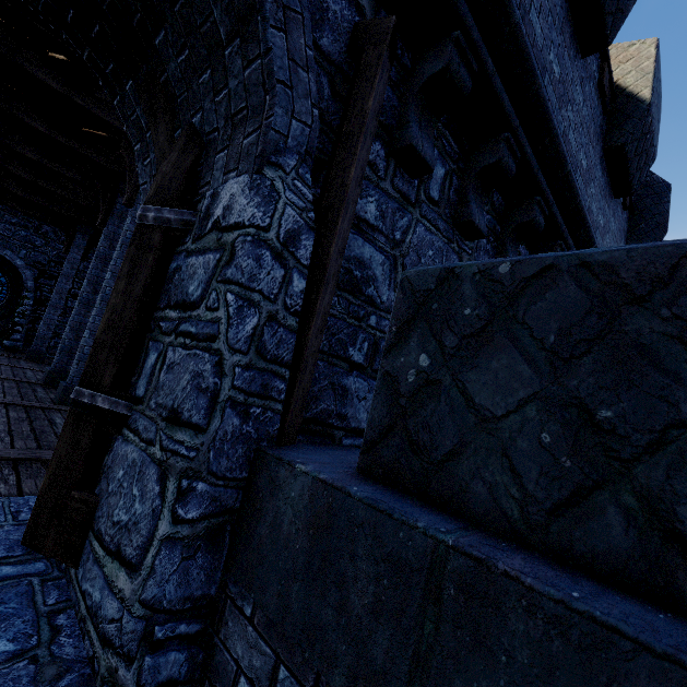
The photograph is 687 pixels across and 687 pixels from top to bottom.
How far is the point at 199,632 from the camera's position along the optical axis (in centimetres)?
148

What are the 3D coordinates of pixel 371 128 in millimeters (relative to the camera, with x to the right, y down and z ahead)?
(171, -1307, 2113)

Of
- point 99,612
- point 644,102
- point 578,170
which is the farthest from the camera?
point 644,102

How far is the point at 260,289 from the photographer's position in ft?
5.19

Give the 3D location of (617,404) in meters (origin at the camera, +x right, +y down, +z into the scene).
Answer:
(0.78, 0.17, 1.00)

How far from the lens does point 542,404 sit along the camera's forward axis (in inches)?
44.5

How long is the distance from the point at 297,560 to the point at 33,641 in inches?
50.9

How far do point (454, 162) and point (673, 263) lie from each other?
2564 mm

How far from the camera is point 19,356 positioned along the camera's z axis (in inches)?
506

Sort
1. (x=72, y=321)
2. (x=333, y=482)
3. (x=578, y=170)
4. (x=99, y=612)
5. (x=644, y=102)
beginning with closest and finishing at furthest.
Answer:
(x=333, y=482) < (x=99, y=612) < (x=578, y=170) < (x=644, y=102) < (x=72, y=321)

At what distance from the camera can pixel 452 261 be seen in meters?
3.23

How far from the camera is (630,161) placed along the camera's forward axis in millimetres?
5456

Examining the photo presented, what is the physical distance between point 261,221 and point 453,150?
7.67ft

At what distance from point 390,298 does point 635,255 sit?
5.33 ft

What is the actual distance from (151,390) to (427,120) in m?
2.63

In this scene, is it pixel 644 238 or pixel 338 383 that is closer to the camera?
pixel 338 383

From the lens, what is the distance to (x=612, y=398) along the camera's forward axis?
1.01 m

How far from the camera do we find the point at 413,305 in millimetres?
1584

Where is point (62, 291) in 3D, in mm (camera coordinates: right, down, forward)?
(-10568, -1975, 13110)

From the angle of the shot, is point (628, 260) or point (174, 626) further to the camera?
point (174, 626)

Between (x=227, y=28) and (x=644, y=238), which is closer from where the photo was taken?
(x=227, y=28)

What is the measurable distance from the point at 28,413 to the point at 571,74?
28.2 ft

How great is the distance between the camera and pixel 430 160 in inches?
99.8
